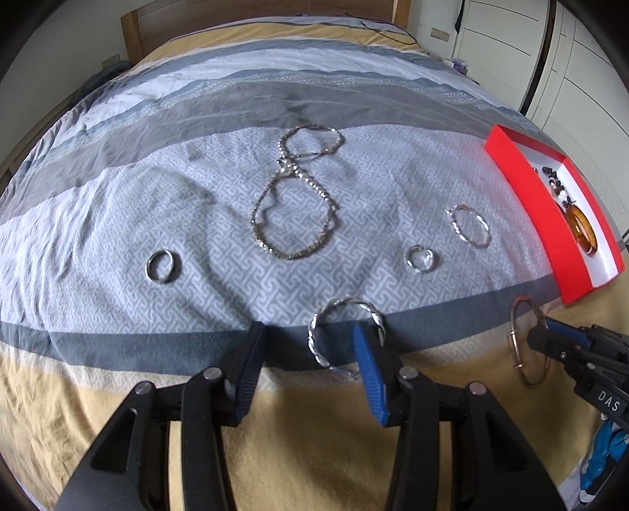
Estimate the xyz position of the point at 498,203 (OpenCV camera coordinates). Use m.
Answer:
(0.169, -0.055, 0.164)

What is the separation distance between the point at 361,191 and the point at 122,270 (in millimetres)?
168

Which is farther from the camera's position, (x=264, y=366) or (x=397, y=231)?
(x=397, y=231)

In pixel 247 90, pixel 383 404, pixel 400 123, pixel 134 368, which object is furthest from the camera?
pixel 247 90

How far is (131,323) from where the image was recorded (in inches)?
4.09

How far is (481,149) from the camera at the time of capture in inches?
8.03

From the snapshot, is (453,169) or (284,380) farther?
(453,169)

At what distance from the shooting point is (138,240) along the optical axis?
13.0 cm

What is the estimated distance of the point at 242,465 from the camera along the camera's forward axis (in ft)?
0.239

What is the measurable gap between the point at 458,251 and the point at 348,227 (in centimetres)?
7.7

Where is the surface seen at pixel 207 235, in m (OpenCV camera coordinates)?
(-0.061, -0.017, 0.133)

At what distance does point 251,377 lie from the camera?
0.082 meters

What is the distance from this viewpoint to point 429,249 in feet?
0.450

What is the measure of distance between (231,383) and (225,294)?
0.176ft

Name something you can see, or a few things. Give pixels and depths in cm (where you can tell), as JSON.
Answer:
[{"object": "twisted silver bangle", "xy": [346, 334]}, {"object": "bedspread", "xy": [157, 197], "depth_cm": 15.1}]

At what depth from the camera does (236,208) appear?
146 millimetres

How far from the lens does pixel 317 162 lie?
174mm

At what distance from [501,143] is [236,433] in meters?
0.330
